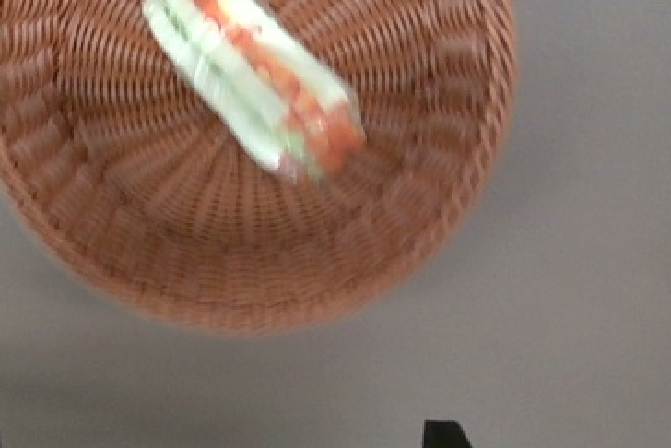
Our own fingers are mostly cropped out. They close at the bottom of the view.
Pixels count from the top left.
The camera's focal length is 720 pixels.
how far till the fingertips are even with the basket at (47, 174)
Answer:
10.4 inches
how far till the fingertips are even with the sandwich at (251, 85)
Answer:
7.3 inches
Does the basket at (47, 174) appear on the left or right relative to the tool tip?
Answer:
left
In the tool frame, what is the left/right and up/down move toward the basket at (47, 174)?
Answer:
left 4.6 inches and up 1.0 inches
